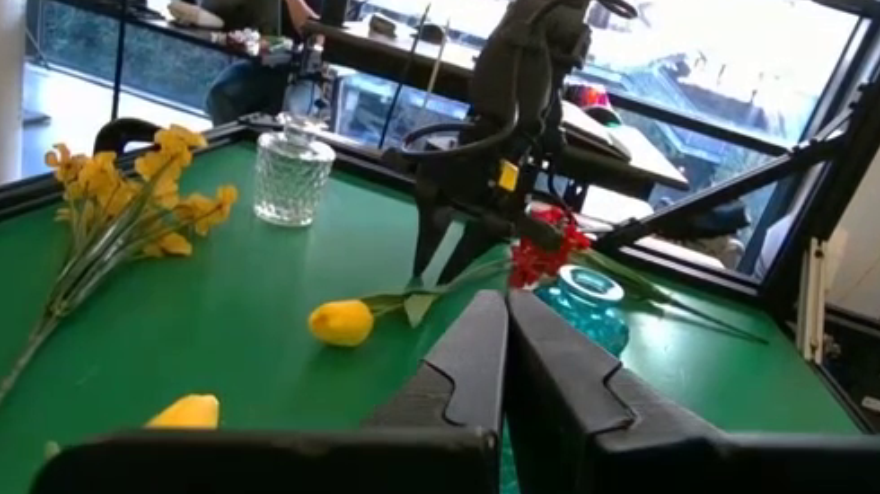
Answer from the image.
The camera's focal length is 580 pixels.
### What's the end-to-end length of the bloom at (340, 318)?
Roughly 4.2 cm at its longest.

### Jaw opening for the bloom at (340, 318)?
About 3.0 cm.

### Depth reading at the stem at (44, 333)?
The stem at (44, 333) sits about 32.6 cm away.

### How far away does the bloom at (340, 318) sit from the point where this was shot?
Approximately 39.0 cm.

